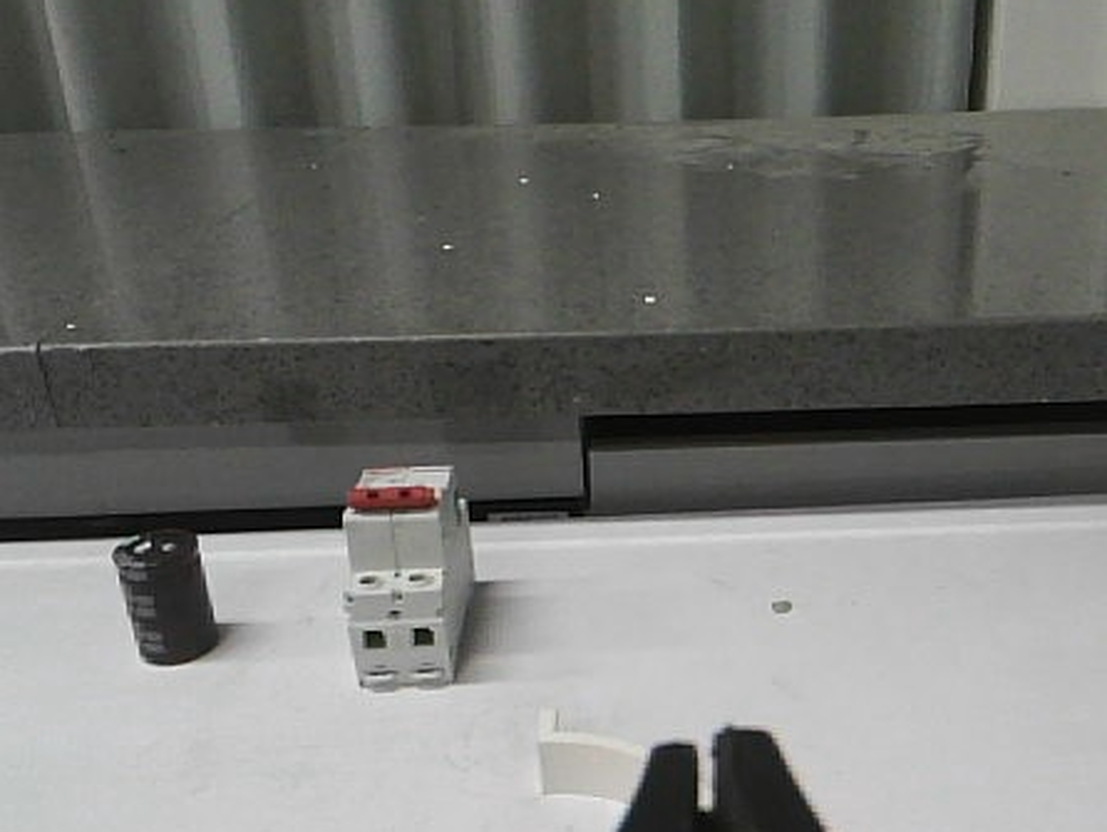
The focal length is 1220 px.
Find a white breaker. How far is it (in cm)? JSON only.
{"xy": [405, 520], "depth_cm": 45.4}
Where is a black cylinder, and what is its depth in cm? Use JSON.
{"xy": [157, 565], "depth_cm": 46.1}
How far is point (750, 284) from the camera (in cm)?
60.6
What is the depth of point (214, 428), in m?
0.561
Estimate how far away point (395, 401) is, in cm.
54.8
